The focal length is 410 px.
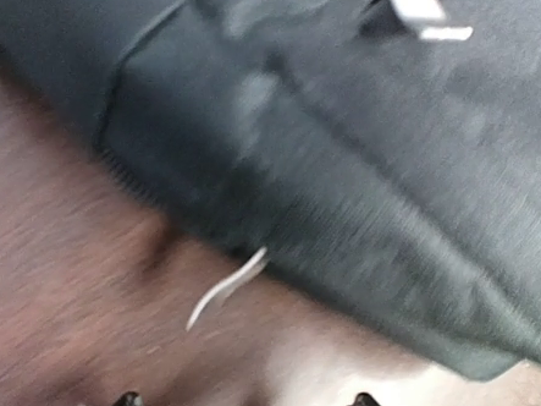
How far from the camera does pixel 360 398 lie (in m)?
0.088

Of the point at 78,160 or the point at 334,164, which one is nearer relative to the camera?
the point at 334,164

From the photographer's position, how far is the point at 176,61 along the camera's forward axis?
0.309 feet

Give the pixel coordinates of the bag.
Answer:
[391, 165]

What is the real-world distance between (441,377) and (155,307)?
0.347 feet

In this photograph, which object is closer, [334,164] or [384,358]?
[334,164]

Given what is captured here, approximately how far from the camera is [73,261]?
0.111 meters

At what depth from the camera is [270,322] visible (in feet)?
0.406

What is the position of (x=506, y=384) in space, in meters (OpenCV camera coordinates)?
(0.101, 0.076, 0.144)

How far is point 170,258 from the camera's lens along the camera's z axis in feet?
0.396

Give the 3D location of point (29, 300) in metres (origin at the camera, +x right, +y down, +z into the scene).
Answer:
(-0.069, 0.028, 0.103)

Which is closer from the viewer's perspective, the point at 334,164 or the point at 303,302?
the point at 334,164

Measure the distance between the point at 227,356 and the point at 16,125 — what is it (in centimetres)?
10.2

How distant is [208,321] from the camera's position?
4.65 inches

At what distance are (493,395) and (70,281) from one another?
16.4 cm

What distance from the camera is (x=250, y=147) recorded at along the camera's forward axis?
0.314ft

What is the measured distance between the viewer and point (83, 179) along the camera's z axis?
0.120 metres

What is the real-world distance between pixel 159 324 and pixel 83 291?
0.024m
